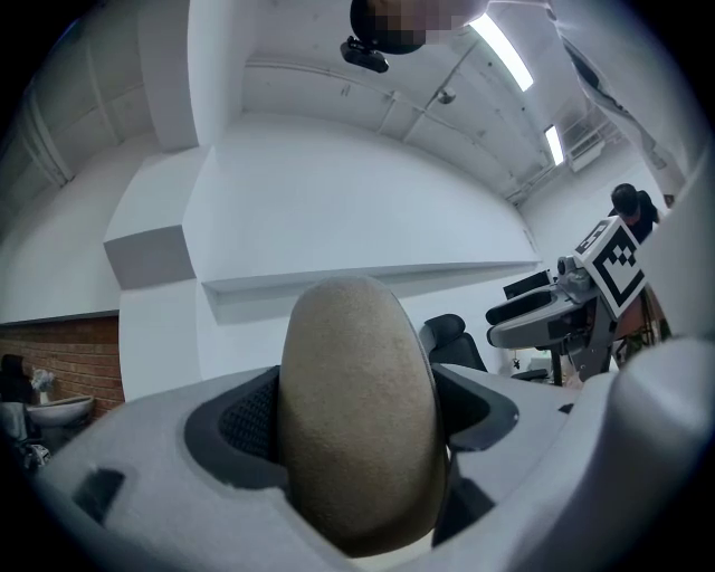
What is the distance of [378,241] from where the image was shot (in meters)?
0.860

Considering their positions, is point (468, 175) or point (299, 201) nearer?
point (299, 201)

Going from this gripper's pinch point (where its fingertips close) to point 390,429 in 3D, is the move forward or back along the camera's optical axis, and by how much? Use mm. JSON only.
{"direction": "back", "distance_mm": 59}

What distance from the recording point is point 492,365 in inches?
45.19

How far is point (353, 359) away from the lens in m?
0.064

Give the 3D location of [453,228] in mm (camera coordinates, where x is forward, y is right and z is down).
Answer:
(1228, 772, -467)

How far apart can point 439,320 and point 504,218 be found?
2567 millimetres

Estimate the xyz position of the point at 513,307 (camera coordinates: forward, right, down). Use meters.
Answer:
(0.183, 0.214, 0.030)

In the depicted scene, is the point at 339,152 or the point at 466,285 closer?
the point at 339,152

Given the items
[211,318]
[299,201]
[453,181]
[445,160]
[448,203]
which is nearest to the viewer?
[211,318]

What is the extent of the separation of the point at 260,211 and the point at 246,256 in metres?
0.239

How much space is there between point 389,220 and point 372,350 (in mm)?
996

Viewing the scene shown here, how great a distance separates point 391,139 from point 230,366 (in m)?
2.336

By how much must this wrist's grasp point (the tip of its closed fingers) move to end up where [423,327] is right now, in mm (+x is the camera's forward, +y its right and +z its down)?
(884, 403, 210)

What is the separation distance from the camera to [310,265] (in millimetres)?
679

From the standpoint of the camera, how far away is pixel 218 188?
62.3cm

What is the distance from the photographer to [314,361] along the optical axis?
0.220 ft

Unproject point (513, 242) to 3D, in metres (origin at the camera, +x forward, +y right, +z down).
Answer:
(1.888, 2.242, -0.619)

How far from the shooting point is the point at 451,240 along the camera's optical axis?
1154 mm

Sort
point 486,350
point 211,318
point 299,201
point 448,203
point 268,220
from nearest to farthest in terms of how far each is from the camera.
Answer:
point 211,318 < point 268,220 < point 299,201 < point 486,350 < point 448,203

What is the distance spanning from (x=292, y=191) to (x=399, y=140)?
1629 mm

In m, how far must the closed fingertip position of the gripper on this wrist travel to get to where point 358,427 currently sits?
0.060

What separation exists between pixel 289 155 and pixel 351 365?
124.2cm

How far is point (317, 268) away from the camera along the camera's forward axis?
687mm

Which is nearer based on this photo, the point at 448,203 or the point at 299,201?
the point at 299,201

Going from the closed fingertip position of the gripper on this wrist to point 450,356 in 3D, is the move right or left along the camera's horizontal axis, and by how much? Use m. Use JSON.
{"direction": "right", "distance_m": 0.523}

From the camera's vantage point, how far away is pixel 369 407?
54mm
